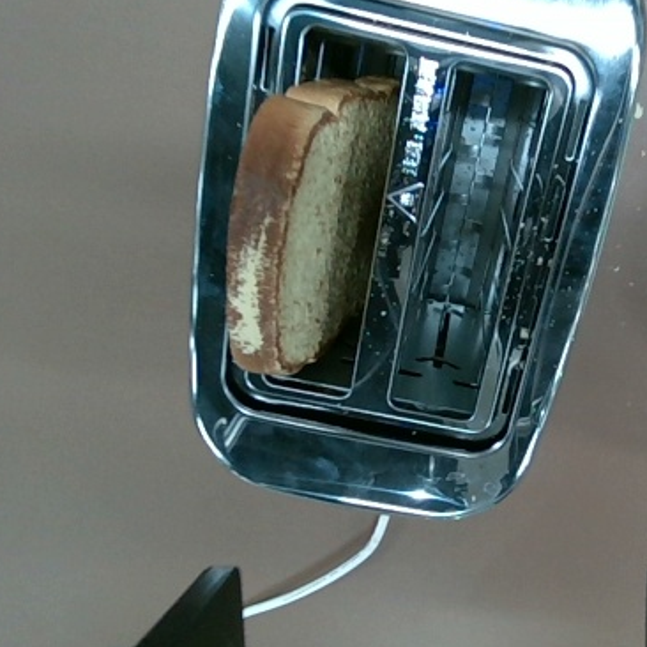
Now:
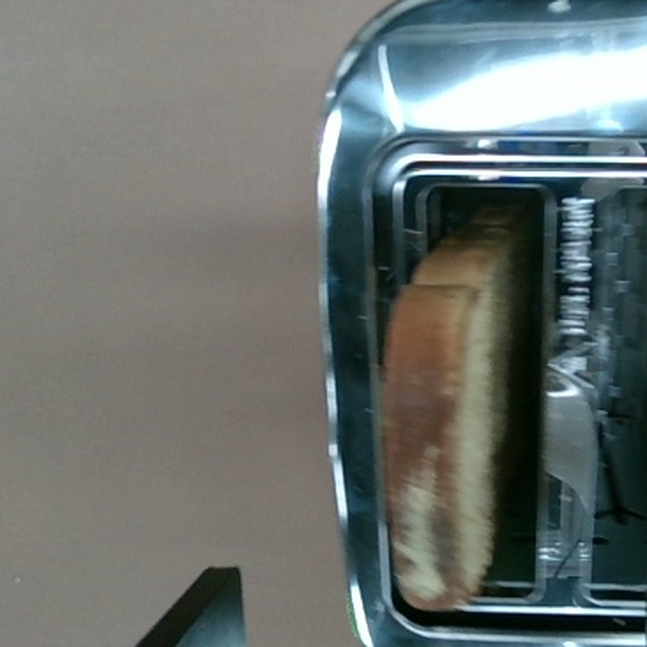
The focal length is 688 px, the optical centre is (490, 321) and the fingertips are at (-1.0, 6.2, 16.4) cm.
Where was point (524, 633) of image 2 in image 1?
[331, 427]
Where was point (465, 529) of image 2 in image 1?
[290, 305]
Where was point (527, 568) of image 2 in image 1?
[347, 378]
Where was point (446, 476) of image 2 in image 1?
[277, 244]
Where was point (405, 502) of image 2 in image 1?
[242, 260]
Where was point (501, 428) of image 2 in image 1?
[344, 258]
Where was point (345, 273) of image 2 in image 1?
[229, 83]
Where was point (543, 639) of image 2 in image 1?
[347, 434]
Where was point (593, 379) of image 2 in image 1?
[417, 214]
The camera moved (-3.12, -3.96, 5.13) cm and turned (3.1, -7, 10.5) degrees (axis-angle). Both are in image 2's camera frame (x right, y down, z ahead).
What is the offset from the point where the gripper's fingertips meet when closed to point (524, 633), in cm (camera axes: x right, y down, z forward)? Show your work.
In image 1: (331, 427)
Lens distortion: small
Corrected for the turn = (331, 427) rotated by (-3.1, 7, -10.5) degrees = (441, 482)
Parallax in y = 482 - 633 = -151 px
Pixels from centre = 482 - 321 = 161 px
Depth = (focal length × move down - pixels from centre × move ahead) / parallax = (688 × (-3.96) - 161 × 5.13) / (-151) = (-2724.48 - 825.93) / (-151) = -3550.41 / (-151) = 23.5 cm
Right of the camera = (x - centre x) × depth / focal length = (524 - 490) × 23.5 / 688 = 1.2 cm
Down from the camera = (y - centre y) × depth / focal length = (633 - 321) × 23.5 / 688 = 10.7 cm
Offset = (right, down, depth) - fingertips = (1.2, 10.7, 23.5) - (-1.0, 6.2, 16.4) = (2.2, 4.5, 7.1) cm
Is that point where the fingertips would close? no
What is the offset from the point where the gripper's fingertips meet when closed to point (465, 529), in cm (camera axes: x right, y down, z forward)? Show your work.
In image 1: (290, 305)
Lens distortion: small
Corrected for the turn = (290, 305) rotated by (-3.1, 7, -10.5) degrees = (382, 370)
Parallax in y = 370 - 529 = -159 px
Pixels from centre = 370 - 321 = 49 px
Depth = (focal length × move down - pixels from centre × move ahead) / parallax = (688 × (-3.96) - 49 × 5.13) / (-159) = (-2724.48 - 251.37) / (-159) = -2975.85 / (-159) = 18.7 cm
Right of the camera = (x - centre x) × depth / focal length = (465 - 490) × 18.7 / 688 = -0.7 cm
Down from the camera = (y - centre y) × depth / focal length = (529 - 321) × 18.7 / 688 = 5.7 cm
Offset = (right, down, depth) - fingertips = (-0.7, 5.7, 18.7) - (-1.0, 6.2, 16.4) = (0.3, -0.5, 2.3) cm
Is that point where the fingertips would close? no
